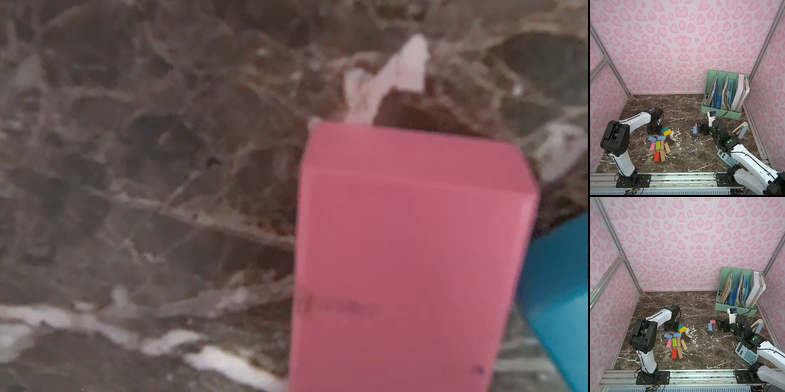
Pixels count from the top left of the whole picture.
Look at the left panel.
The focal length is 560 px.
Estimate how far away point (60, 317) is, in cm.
10.1
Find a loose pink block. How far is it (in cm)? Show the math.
Pixel: (401, 323)
Edge pixels: (294, 315), (501, 338)
Size in pixels = √((501 − 294)² + (338 − 315)²) = 208 px
Physical size ≈ 2.8 cm
Depth = focal length × physical size ÷ size in pixels = 560 × 2.8 ÷ 208 = 7.5 cm
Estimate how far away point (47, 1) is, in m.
0.076
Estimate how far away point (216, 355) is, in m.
0.102
